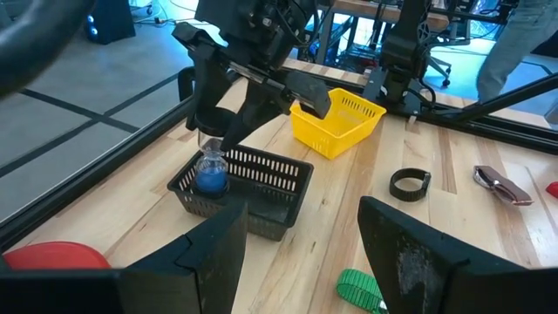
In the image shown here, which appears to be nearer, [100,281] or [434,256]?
[100,281]

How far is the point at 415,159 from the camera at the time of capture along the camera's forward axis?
0.501 metres

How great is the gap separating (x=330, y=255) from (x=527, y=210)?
0.329m

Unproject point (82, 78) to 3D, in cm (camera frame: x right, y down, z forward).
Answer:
(-175.0, -72.0, 246.3)

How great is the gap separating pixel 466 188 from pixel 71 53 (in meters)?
3.577

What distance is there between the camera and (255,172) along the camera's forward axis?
0.406 metres

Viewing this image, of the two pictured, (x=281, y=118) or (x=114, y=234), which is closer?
(x=114, y=234)

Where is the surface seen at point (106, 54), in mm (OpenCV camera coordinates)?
(-1800, -1088, 2891)

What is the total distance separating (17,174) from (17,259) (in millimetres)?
1719

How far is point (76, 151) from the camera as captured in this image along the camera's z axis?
5.621ft

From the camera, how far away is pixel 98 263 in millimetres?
279

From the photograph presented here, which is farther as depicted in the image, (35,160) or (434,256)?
(35,160)

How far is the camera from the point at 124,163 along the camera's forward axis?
0.431 meters

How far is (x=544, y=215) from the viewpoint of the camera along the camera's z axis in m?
0.418

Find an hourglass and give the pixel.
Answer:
[210,170]

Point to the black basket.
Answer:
[261, 178]

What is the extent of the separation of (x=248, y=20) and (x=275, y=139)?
0.301 meters

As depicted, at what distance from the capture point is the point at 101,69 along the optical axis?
2.633m

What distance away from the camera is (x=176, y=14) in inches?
151.90
